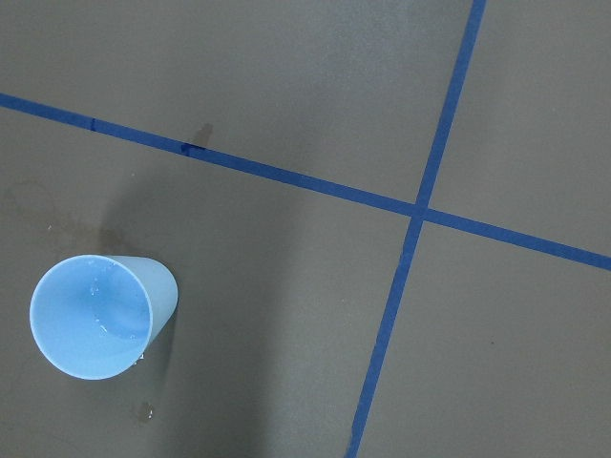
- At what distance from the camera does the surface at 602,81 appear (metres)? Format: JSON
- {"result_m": 0.330}
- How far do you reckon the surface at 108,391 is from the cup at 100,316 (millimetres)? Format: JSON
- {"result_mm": 71}
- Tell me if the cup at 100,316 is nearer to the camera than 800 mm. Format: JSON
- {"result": true}
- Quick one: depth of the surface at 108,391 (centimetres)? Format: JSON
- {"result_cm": 35.5}
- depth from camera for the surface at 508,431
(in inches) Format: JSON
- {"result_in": 13.6}
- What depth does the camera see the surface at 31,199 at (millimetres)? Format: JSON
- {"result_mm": 350}
